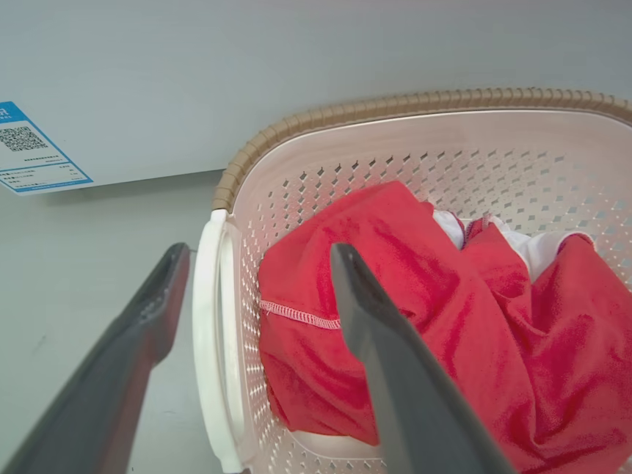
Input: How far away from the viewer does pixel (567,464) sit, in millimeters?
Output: 204 mm
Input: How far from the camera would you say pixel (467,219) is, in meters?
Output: 0.322 m
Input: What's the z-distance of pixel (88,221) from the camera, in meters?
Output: 0.314 m
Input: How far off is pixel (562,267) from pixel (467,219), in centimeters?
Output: 7.8 cm
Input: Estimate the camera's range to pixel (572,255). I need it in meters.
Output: 0.269 m
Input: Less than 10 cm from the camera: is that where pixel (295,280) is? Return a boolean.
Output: false
